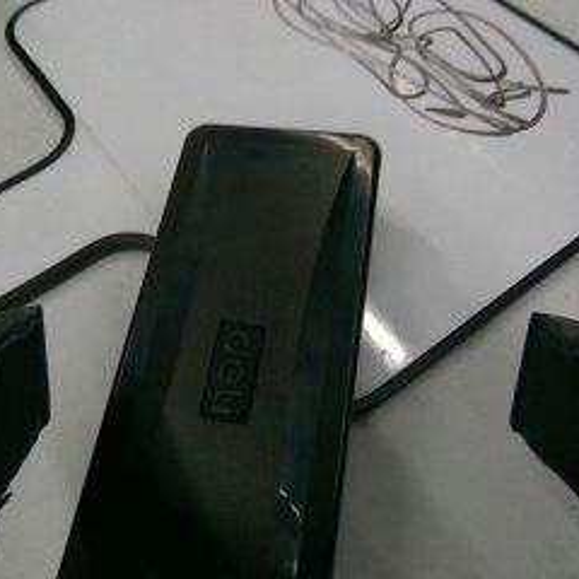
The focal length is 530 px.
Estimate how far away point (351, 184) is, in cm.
12.0
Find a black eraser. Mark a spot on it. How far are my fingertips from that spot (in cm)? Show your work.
Where the fingertips would meet: at (266, 329), depth ≈ 11.2 cm
Black eraser: at (259, 351), depth ≈ 10.7 cm
Ahead = object depth - fingertip depth = 10.7 - 11.2 = -0.5 cm
Right of the fingertips ≈ -0.2 cm
Down from the fingertips ≈ 0.4 cm
Straight-line distance = √(ahead² + right² + down²) = √((-0.5)² + (-0.2)² + 0.4²) = 0.7 cm
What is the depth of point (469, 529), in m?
0.12
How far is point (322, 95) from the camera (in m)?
0.18
